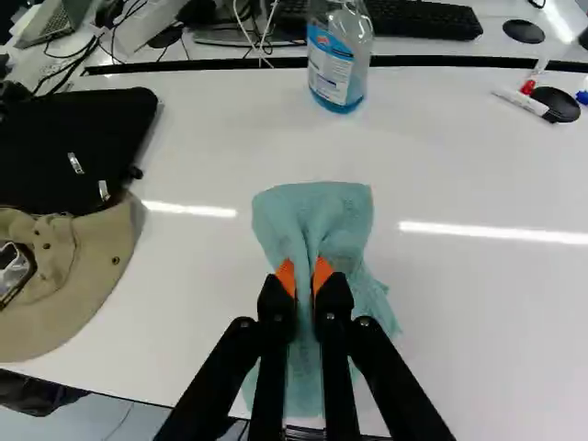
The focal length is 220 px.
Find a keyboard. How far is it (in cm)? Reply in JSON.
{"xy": [418, 18], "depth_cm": 44.0}
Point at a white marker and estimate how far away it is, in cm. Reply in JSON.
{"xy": [519, 99], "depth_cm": 37.2}
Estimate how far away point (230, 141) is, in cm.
39.5
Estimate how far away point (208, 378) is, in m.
0.096
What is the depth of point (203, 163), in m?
0.383
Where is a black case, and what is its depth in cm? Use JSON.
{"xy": [73, 138], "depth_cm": 35.3}
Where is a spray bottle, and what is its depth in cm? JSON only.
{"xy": [339, 60], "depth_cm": 32.0}
